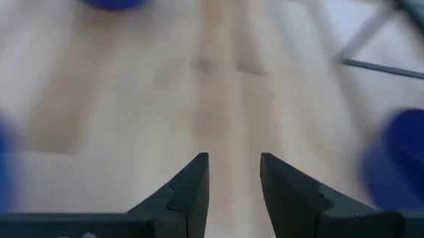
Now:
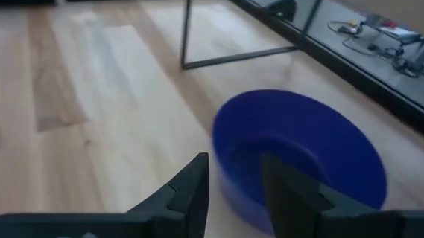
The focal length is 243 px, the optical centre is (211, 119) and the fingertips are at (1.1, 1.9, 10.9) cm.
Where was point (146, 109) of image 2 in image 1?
[310, 86]
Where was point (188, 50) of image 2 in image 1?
[353, 48]
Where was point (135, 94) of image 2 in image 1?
[303, 70]
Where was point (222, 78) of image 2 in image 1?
[375, 85]
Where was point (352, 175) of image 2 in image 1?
out of view
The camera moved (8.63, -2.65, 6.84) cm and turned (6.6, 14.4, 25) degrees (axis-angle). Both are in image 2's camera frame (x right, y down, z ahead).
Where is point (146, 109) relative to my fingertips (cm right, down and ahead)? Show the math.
Same point in image 1: (310, 86)
Lens distortion: small
With the camera's turn undone = (310, 86) rotated by (-6.6, -14.4, -25) degrees = (230, 91)
Parallax in x = 230 - 146 = 84 px
Pixels from centre = 230 - 211 = 19 px
Depth = (focal length * move right - pixels from centre * move ahead) / parallax = (243 * 8.63 - 19 * 6.84) / 84 = (2097.09 - 129.96) / 84 = 1967.13 / 84 = 23.4 cm
Right of the camera = (x - centre x) * depth / focal length = (146 - 211) * 23.4 / 243 = -6.3 cm
Down from the camera = (y - centre y) * depth / focal length = (109 - 119) * 23.4 / 243 = -1.0 cm
From the fingertips = (right, down, depth) - fingertips = (-6.3, -1.0, 23.4) - (1.1, 1.9, 10.9) = (-7.4, -2.9, 12.5) cm
Between the fingers? no
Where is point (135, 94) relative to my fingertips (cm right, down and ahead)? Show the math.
Same point in image 1: (303, 70)
Lens distortion: small
With the camera's turn undone = (303, 70) rotated by (-6.6, -14.4, -25) degrees = (218, 80)
Parallax in x = 218 - 135 = 83 px
Pixels from centre = 218 - 211 = 7 px
Depth = (focal length * move right - pixels from centre * move ahead) / parallax = (243 * 8.63 - 7 * 6.84) / 83 = (2097.09 - 47.88) / 83 = 2049.21 / 83 = 24.7 cm
Right of the camera = (x - centre x) * depth / focal length = (135 - 211) * 24.7 / 243 = -7.7 cm
Down from the camera = (y - centre y) * depth / focal length = (94 - 119) * 24.7 / 243 = -2.5 cm
From the fingertips = (right, down, depth) - fingertips = (-7.7, -2.5, 24.7) - (1.1, 1.9, 10.9) = (-8.8, -4.4, 13.8) cm
Between the fingers? no
